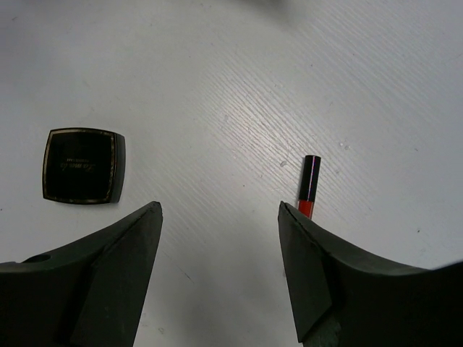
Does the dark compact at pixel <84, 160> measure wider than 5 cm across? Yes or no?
yes
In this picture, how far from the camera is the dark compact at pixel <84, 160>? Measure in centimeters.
About 24.1 cm.
